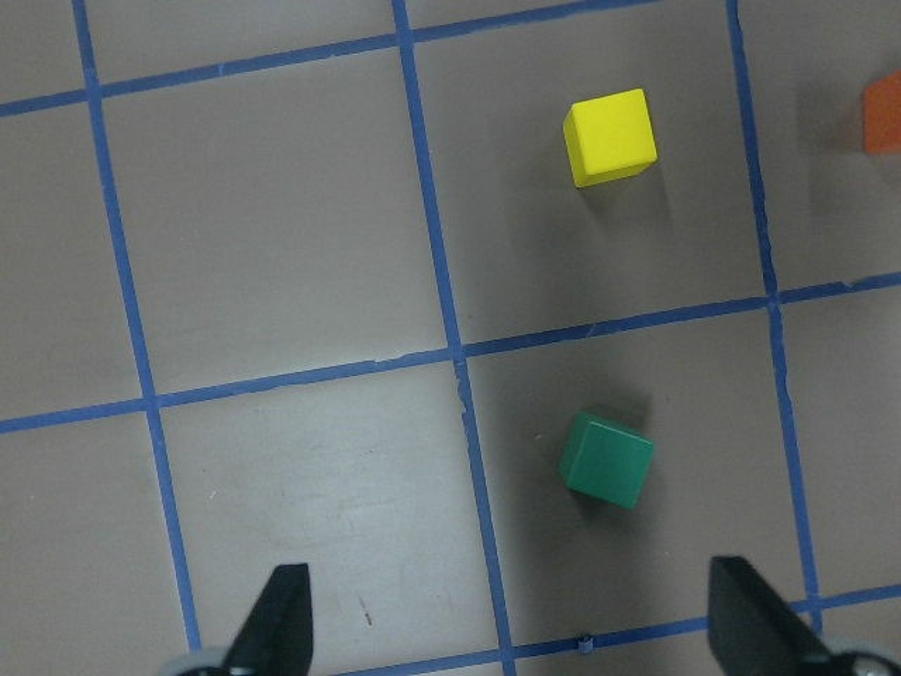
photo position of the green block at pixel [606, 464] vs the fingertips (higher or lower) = higher
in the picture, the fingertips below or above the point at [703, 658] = above
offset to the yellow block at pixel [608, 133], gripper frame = right by 0.09 meters; up by 0.16 meters; forward by 0.30 meters
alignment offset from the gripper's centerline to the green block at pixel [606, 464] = right by 0.09 meters; down by 0.06 meters
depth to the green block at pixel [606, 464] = 0.45 meters
